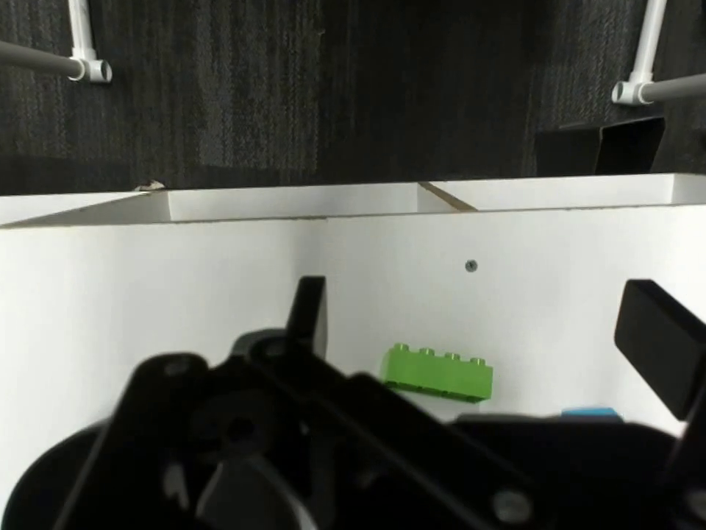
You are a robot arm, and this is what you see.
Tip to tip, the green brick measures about 6.6cm.
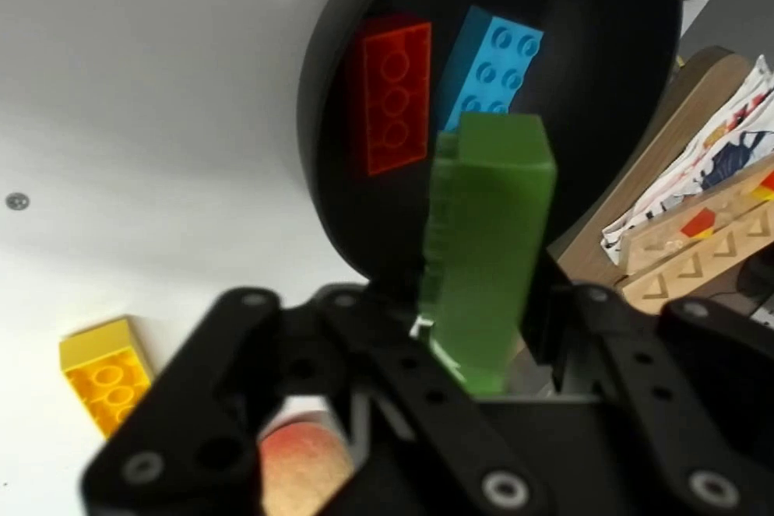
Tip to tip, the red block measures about 6.4cm.
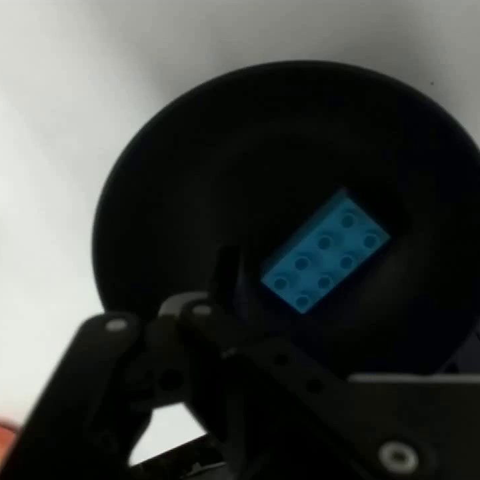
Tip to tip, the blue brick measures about 6.0cm.
